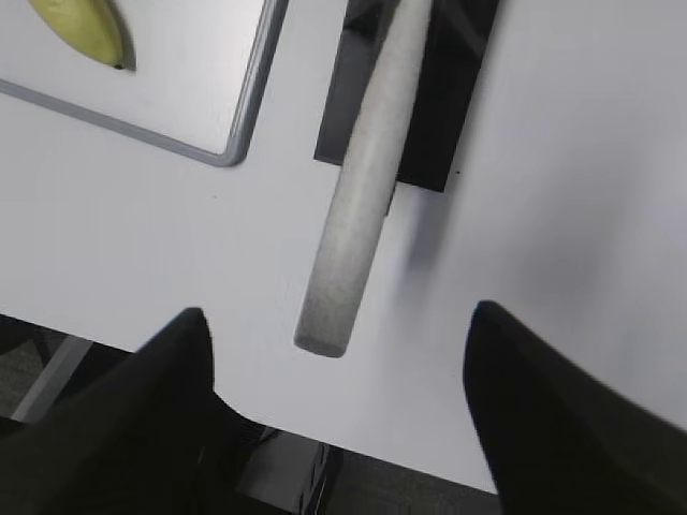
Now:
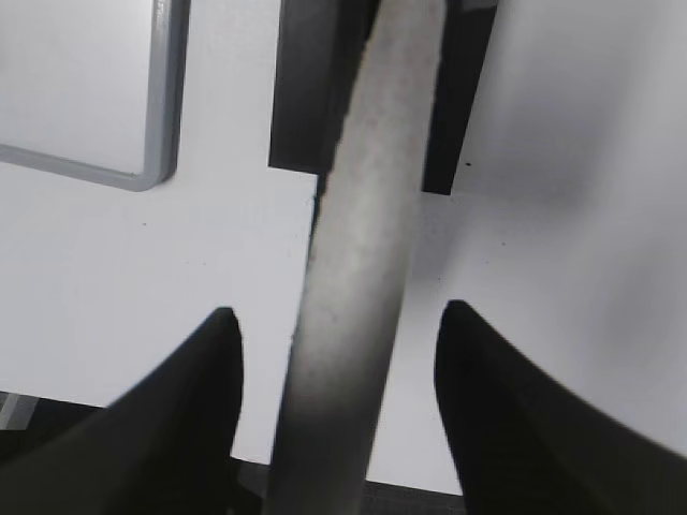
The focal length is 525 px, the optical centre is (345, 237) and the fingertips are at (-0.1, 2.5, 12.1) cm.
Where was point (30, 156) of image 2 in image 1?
[146, 132]
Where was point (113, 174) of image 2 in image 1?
[202, 152]
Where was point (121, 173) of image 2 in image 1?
[208, 152]
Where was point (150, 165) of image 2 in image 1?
[230, 149]
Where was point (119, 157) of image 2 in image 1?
[210, 140]
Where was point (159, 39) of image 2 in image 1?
[251, 69]
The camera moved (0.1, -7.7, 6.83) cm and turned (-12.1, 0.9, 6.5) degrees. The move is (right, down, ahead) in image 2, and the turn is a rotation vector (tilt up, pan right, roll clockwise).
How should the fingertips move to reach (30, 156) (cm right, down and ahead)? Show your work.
Match in image 1: (146, 132)
Lens distortion: small
Corrected for the turn = (146, 132) rotated by (12.1, -0.9, -6.5) degrees = (106, 35)
Disparity in y = 35 - 156 = -121 px
Pixels from centre = 35 - 237 = -202 px
Depth = (focal length * move down - pixels from centre * move ahead) / disparity = (525 * (-7.7) - (-202) * 6.83) / (-121) = (-4042.5 - (-1379.66)) / (-121) = -2662.84 / (-121) = 22.0 cm
Right of the camera ~ -13.0 cm
Down from the camera ~ -3.4 cm
Offset = (right, down, depth) - fingertips = (-13.0, -3.4, 22.0) - (-0.1, 2.5, 12.1) = (-12.9, -5.9, 9.9) cm
If I closed now, would that point be between the fingertips? no
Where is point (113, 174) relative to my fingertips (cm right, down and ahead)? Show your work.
Match in image 1: (202, 152)
Lens distortion: small
Corrected for the turn = (202, 152) rotated by (12.1, -0.9, -6.5) degrees = (169, 51)
Disparity in y = 51 - 174 = -123 px
Pixels from centre = 51 - 237 = -186 px
Depth = (focal length * move down - pixels from centre * move ahead) / disparity = (525 * (-7.7) - (-186) * 6.83) / (-123) = (-4042.5 - (-1270.38)) / (-123) = -2772.12 / (-123) = 22.5 cm
Right of the camera = (x - centre x) * depth / focal length = (113 - 345) * 22.5 / 525 = -9.9 cm
Down from the camera = (y - centre y) * depth / focal length = (174 - 237) * 22.5 / 525 = -2.7 cm
Offset = (right, down, depth) - fingertips = (-9.9, -2.7, 22.5) - (-0.1, 2.5, 12.1) = (-9.8, -5.2, 10.4) cm
If I closed now, would that point be between the fingertips? no
